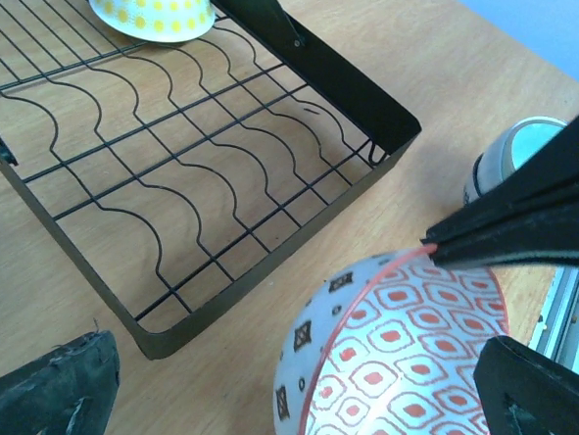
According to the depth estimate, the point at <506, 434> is 8.0cm from the camera.
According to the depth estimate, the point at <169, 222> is 30.0cm from the camera.
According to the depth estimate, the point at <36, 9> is 36.9cm from the camera.
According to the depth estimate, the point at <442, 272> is 16.8cm from the camera.
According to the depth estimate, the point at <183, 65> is 38.9cm from the camera.
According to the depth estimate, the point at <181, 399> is 24.0cm from the camera.
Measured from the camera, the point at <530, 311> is 34.9cm away.
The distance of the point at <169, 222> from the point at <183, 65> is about 18.3cm.
